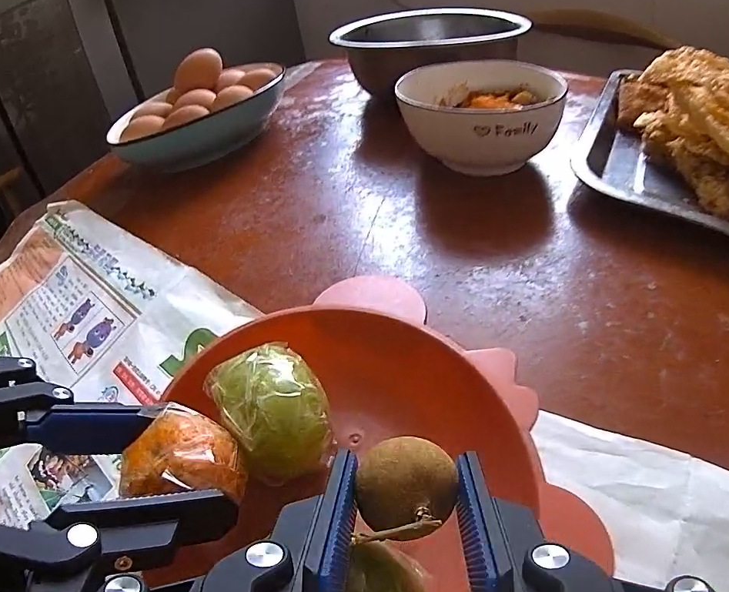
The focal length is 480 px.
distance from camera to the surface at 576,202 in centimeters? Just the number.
27.0
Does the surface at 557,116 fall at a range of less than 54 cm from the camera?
yes
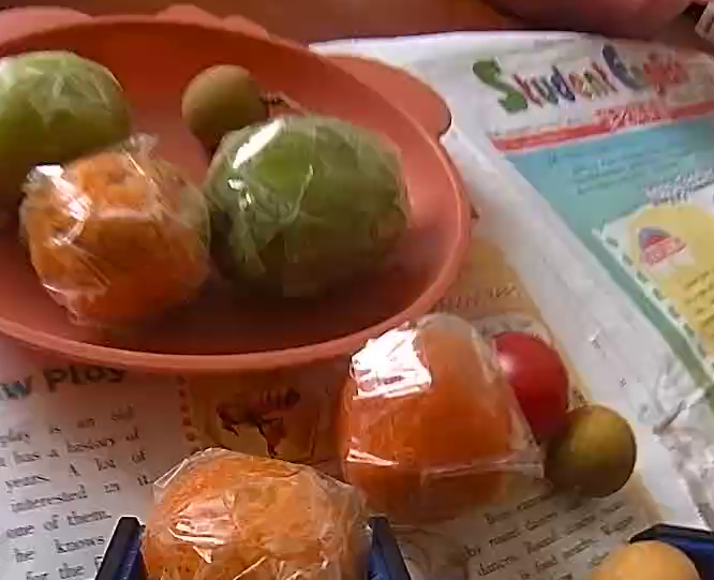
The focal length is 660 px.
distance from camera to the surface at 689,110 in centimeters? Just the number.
34.6
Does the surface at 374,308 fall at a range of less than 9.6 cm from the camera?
no
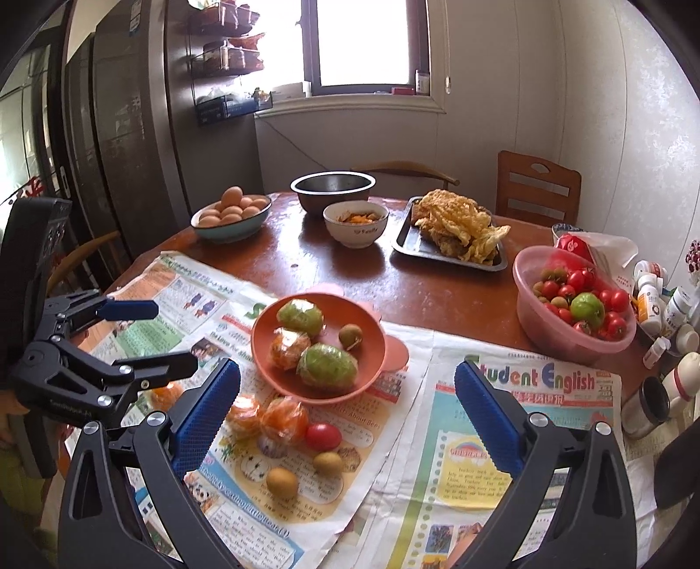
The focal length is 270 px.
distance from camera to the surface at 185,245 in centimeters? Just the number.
52.3
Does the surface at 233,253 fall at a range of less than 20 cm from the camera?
no
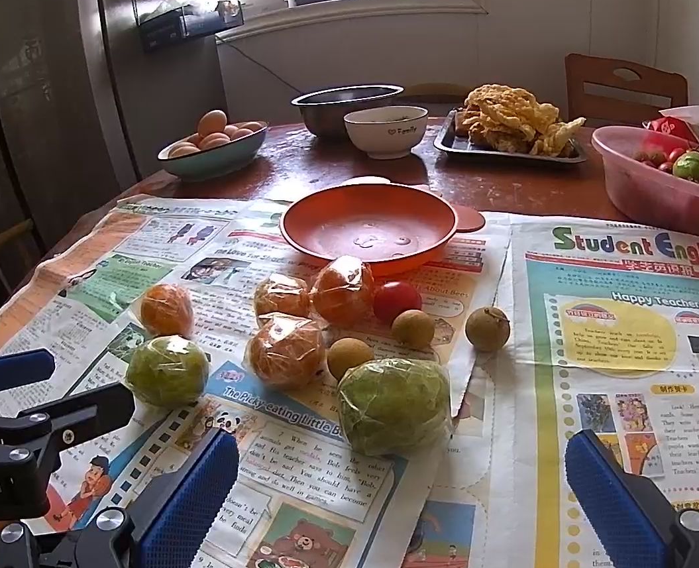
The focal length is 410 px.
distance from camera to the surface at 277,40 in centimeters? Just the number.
121.2
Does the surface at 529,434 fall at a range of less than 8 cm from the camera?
no
